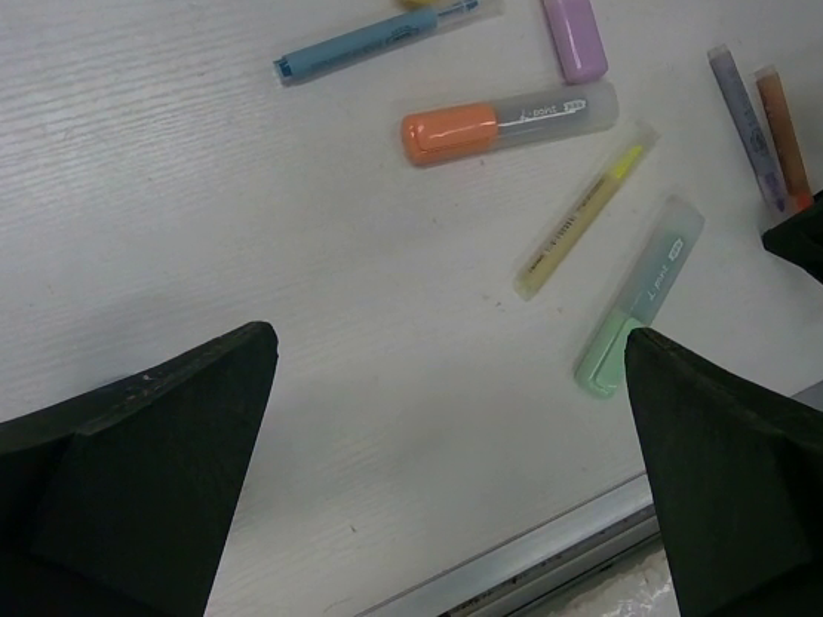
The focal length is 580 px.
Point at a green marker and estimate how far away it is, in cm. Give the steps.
Pixel: (601, 371)
Edges: (592, 391), (688, 205)
Apparent size = sqrt((688 - 592)^2 + (391 - 205)^2) = 209 px
Real size ≈ 11.9 cm
Depth = focal length * real size / apparent size = 580 * 11.9 / 209 = 33.0 cm
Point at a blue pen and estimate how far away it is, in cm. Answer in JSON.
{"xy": [347, 49], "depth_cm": 26.8}
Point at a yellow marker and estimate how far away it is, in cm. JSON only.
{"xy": [536, 275], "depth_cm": 30.1}
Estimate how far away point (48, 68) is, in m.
0.239
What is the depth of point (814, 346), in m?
0.365
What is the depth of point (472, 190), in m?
0.296
